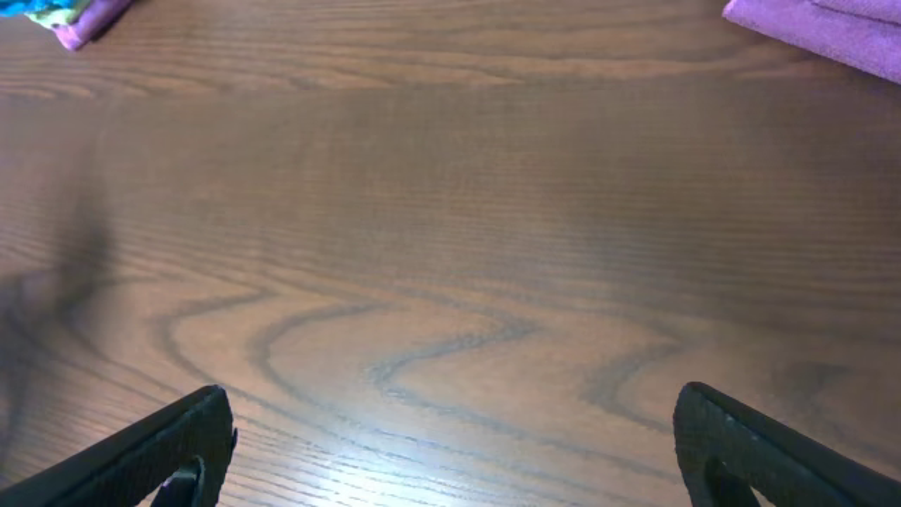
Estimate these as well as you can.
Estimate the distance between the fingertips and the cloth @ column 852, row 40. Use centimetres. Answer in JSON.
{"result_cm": 33.2}
